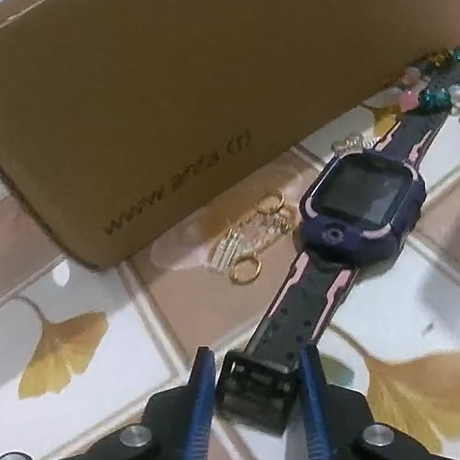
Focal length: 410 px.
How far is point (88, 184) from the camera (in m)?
0.15
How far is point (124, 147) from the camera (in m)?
0.15
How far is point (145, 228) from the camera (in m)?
0.18
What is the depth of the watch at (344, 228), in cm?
15.6
